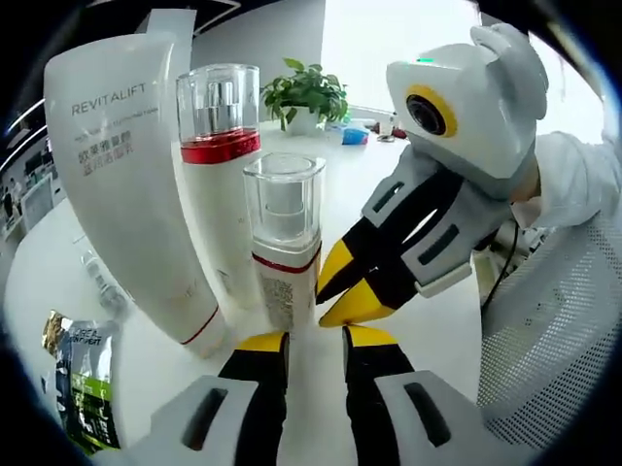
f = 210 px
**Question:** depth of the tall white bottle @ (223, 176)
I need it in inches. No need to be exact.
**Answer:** 3 inches

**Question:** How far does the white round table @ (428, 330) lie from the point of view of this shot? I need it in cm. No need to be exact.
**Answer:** 14 centimeters

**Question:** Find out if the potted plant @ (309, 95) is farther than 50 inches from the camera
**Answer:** no

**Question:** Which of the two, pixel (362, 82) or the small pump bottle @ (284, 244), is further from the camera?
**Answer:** pixel (362, 82)

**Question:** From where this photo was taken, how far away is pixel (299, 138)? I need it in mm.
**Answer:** 720 millimeters

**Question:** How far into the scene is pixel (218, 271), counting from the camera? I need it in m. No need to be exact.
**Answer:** 0.13 meters

